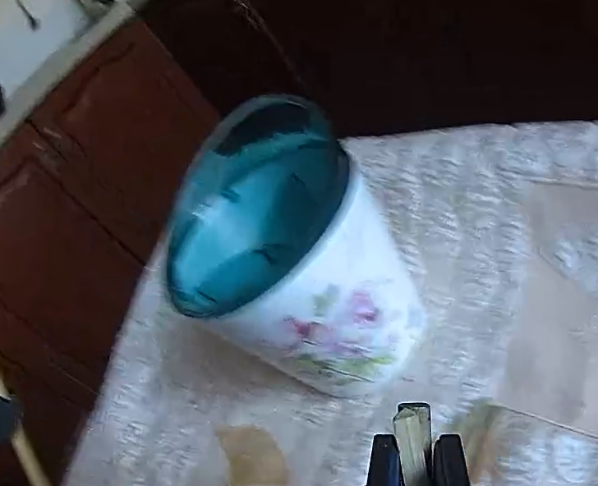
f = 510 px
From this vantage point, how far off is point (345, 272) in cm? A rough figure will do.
around 23 centimeters
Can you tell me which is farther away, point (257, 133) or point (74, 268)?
point (74, 268)
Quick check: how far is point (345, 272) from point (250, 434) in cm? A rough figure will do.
around 15 centimeters
